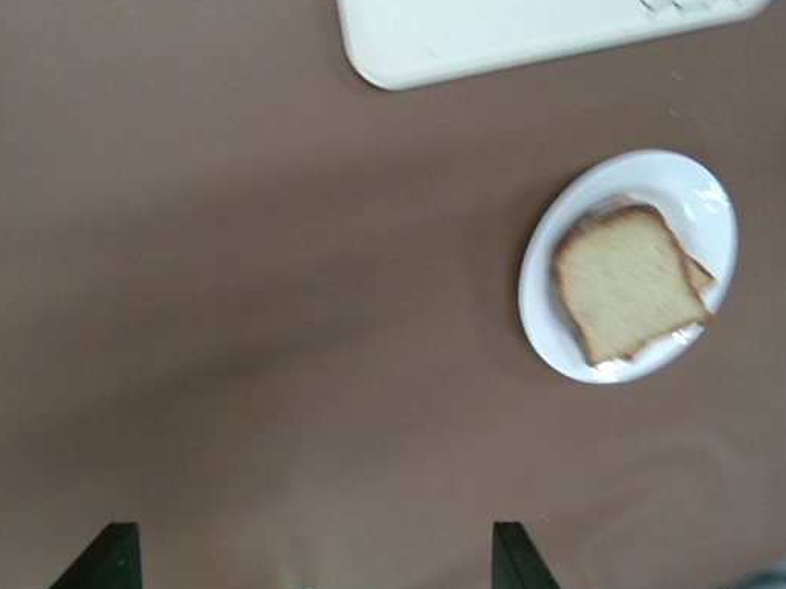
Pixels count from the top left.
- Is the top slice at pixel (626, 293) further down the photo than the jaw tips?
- No.
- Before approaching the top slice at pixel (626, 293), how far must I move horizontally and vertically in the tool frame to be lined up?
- The gripper should go 24.7 cm right and 4.4 cm up.
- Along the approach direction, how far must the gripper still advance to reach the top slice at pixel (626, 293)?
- About 36.4 cm along the axis.
